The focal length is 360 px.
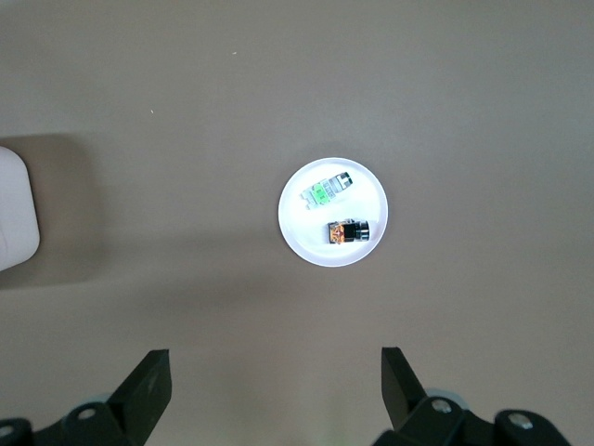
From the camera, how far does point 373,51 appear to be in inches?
23.07

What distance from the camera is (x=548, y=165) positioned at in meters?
0.614

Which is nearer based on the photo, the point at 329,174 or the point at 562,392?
the point at 329,174

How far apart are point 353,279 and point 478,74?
40.3 cm

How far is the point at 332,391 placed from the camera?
26.13 inches

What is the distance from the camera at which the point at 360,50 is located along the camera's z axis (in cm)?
58.5

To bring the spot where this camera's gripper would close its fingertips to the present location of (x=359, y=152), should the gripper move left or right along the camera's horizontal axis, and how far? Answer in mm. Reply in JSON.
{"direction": "right", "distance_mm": 113}

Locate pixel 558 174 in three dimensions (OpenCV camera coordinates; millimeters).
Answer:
(449, -87, 616)

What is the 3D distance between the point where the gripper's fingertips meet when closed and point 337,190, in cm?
44.5

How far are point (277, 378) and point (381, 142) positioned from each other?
1.514 ft

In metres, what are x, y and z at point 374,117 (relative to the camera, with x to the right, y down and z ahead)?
(0.126, -0.179, 0.600)

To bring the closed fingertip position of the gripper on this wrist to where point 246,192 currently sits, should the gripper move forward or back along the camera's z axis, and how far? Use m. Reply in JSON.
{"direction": "forward", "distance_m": 0.450}

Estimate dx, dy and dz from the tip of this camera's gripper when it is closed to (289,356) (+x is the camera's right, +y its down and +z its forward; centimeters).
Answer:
(-0.7, 18.0, 48.9)

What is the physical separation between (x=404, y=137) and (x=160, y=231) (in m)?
0.448

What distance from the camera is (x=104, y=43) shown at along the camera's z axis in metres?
0.579

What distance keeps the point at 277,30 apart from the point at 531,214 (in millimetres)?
534

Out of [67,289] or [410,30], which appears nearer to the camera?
[410,30]

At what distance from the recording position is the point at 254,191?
614mm

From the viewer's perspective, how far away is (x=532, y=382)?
2.188 feet

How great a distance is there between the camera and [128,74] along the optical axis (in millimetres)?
586

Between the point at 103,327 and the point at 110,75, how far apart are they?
436mm

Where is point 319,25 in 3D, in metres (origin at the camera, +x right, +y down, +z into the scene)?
(0.033, -0.323, 0.580)

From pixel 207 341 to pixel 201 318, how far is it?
45 millimetres

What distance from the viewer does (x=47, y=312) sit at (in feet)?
2.088

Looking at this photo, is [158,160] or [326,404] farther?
[326,404]
